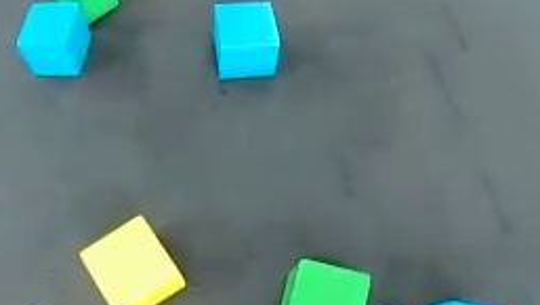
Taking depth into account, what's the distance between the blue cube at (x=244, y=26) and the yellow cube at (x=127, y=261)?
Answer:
127 mm
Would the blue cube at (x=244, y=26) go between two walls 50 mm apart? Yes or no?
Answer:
Yes
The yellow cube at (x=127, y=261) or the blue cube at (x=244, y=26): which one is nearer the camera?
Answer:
The yellow cube
